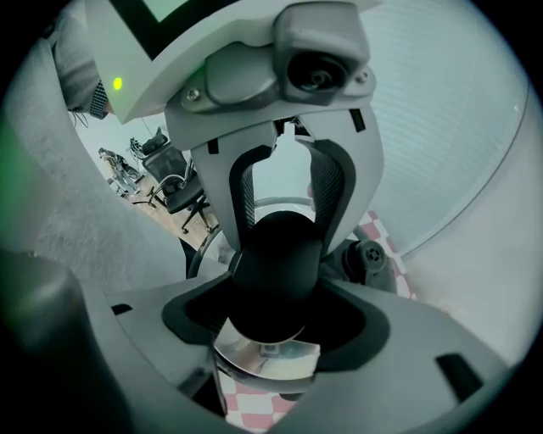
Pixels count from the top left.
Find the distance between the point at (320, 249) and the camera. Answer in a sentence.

The camera is separated from the point at (320, 249) by 0.092 metres.

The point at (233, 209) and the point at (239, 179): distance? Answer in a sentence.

The point at (233, 209) and the point at (239, 179) sit about 0.024 metres from each other.

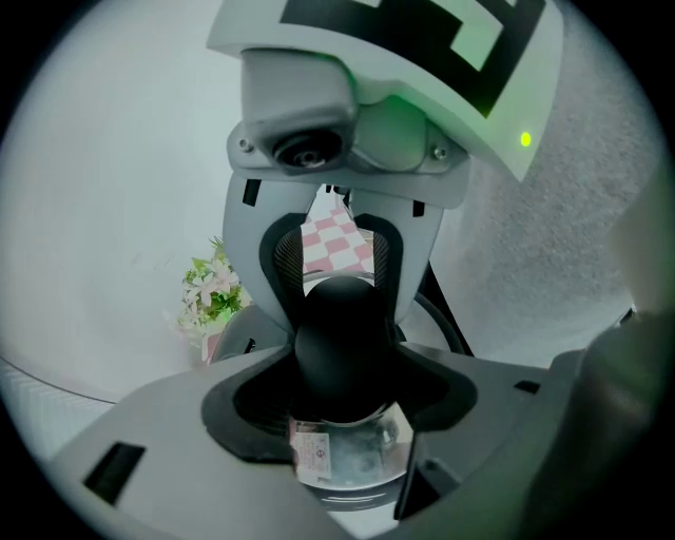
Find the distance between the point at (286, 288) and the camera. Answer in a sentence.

The camera is separated from the point at (286, 288) by 0.105 metres.

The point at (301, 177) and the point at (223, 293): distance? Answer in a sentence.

The point at (301, 177) and the point at (223, 293) sit about 0.335 metres from each other.

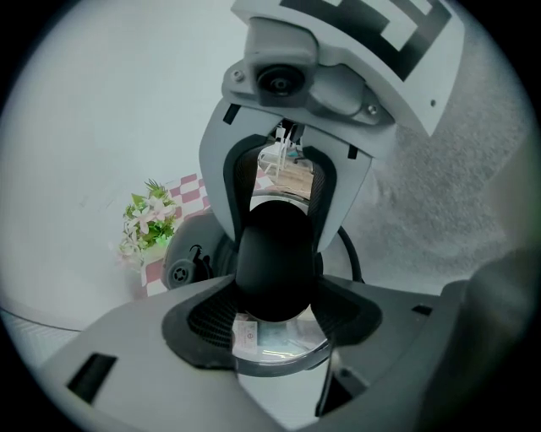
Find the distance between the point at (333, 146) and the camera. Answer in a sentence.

The camera is separated from the point at (333, 146) by 0.061 metres.

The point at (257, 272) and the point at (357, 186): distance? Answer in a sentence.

The point at (257, 272) and the point at (357, 186) sit about 0.097 metres from each other.

